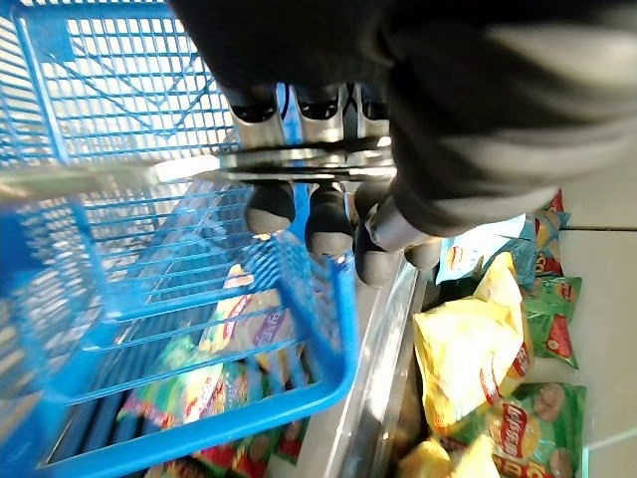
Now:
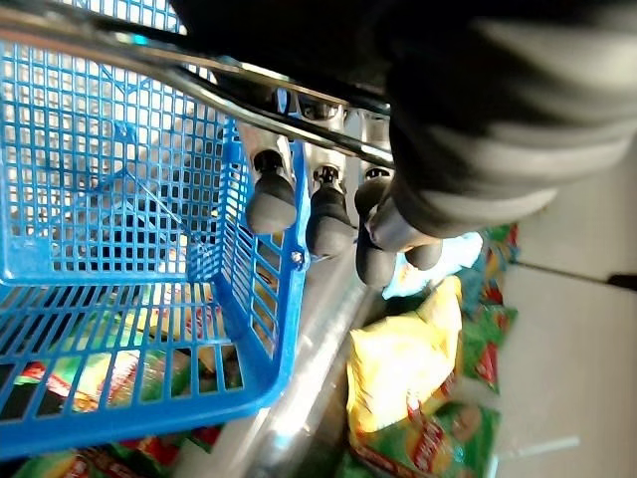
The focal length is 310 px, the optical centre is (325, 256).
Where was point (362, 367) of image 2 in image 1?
[430, 351]
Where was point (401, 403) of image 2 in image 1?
[477, 385]
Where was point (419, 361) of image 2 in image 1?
[487, 340]
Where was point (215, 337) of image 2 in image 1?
[286, 339]
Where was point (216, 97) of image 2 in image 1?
moved
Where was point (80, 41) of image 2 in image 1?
moved
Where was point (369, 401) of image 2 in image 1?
[444, 387]
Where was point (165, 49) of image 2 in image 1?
moved
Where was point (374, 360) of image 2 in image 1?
[440, 344]
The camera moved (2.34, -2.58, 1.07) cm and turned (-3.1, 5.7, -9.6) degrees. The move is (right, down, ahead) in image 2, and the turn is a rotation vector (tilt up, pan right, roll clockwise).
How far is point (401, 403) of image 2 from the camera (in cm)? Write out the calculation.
Match in image 1: (477, 385)
Lens distortion: small
With the camera's turn undone = (477, 385) rotated by (3.1, -5.7, 9.6) degrees = (417, 381)
Disparity in y = 381 - 403 = -22 px
Pixels from centre = 381 - 256 = 125 px
Depth = (focal length * move down - pixels from centre * move ahead) / disparity = (310 * (-2.58) - 125 * 1.07) / (-22) = (-799.8 - 133.75) / (-22) = -933.55 / (-22) = 42.4 cm
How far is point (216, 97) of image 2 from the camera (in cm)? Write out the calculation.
Match in image 1: it moved, so can't triangulate
Depth by eye ≈ 8.3 cm
